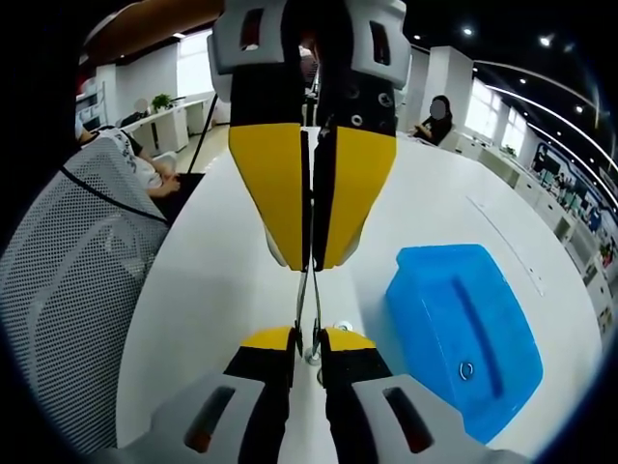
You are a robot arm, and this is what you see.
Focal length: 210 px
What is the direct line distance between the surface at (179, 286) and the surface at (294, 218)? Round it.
roughly 16 centimeters
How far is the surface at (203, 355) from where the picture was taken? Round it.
roughly 12 centimeters
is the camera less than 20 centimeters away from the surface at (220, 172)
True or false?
false
